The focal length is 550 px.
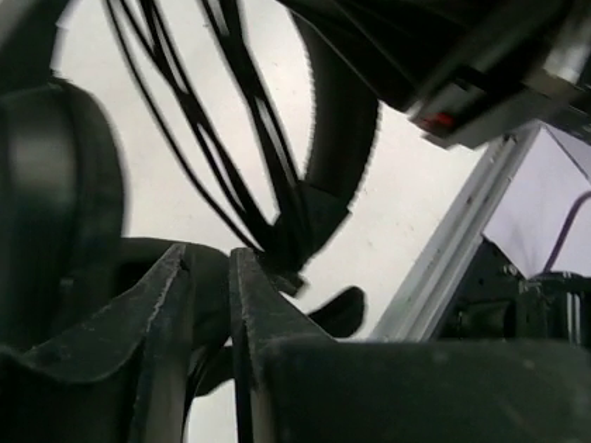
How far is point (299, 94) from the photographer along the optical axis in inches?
20.53

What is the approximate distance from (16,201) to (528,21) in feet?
0.41

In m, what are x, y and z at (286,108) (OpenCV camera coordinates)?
(-0.009, -0.104, 0.510)

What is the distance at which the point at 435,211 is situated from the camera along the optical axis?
58.4 centimetres

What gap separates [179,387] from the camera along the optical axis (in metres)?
0.12

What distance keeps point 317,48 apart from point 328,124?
0.03 metres

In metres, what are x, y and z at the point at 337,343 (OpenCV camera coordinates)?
(0.003, 0.008, 0.036)

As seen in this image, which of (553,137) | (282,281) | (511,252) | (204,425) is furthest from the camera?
(553,137)

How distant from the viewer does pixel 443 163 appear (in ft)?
1.99

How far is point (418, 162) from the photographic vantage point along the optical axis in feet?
1.92

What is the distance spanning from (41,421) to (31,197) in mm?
96

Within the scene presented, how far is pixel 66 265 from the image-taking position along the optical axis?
13.5cm

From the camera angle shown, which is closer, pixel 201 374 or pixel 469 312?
pixel 201 374

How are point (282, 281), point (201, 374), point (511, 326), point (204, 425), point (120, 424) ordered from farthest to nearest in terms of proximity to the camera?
point (511, 326) → point (204, 425) → point (282, 281) → point (201, 374) → point (120, 424)

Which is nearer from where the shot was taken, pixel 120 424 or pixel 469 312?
pixel 120 424

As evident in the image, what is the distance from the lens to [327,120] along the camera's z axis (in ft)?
0.77

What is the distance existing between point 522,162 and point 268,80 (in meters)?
0.34

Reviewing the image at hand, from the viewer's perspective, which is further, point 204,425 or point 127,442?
point 204,425

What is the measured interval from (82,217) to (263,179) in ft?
1.15

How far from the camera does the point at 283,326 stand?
0.295ft

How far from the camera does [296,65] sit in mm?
526

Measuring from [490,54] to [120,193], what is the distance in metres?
0.10

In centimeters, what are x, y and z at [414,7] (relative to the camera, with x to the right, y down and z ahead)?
(3.5, -6.3, 16.4)
